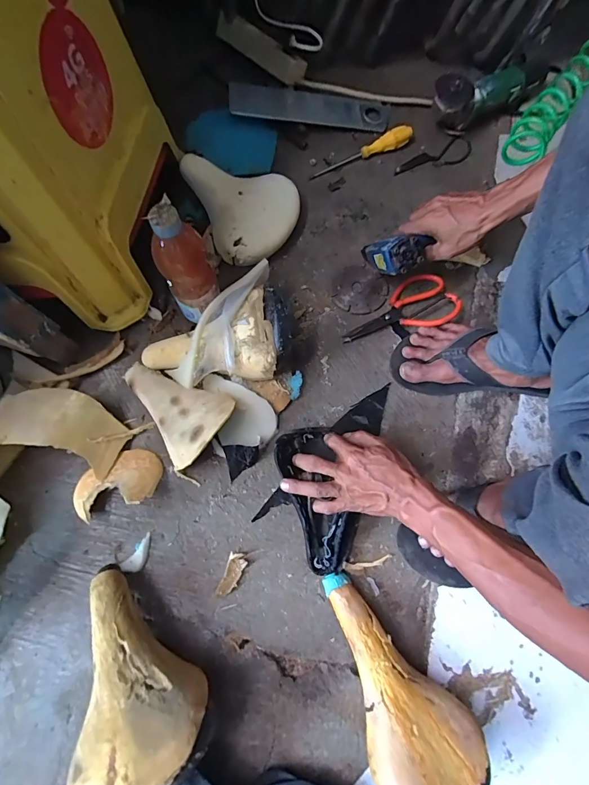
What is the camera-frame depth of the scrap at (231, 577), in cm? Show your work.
Opposite edges: (240, 552), (223, 597)
Real size across the view ~ 6.6 cm
Size in pixels = sqrt((240 - 223)**2 + (597 - 552)**2) = 48 px
Focal length ~ 390 px
Depth = focal length * real size / size in pixels = 390 * 6.6 / 48 = 53.6 cm
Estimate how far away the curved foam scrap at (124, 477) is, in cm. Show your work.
Opposite edges: (74, 507), (162, 461)
Real size across the view ~ 13.8 cm
Size in pixels = sqrt((162 - 74)**2 + (507 - 461)**2) = 99 px
Depth = focal length * real size / size in pixels = 390 * 13.8 / 99 = 54.4 cm
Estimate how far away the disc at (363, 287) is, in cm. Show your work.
Opposite edges: (332, 287), (389, 287)
Real size across the view ~ 9.8 cm
Size in pixels = 389 - 332 = 57 px
Depth = focal length * real size / size in pixels = 390 * 9.8 / 57 = 67.1 cm
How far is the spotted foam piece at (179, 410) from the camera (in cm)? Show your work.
Opposite edges: (135, 363), (191, 465)
Real size across the view ~ 17.2 cm
Size in pixels = sqrt((191 - 135)**2 + (465 - 363)**2) = 116 px
Depth = focal length * real size / size in pixels = 390 * 17.2 / 116 = 57.8 cm
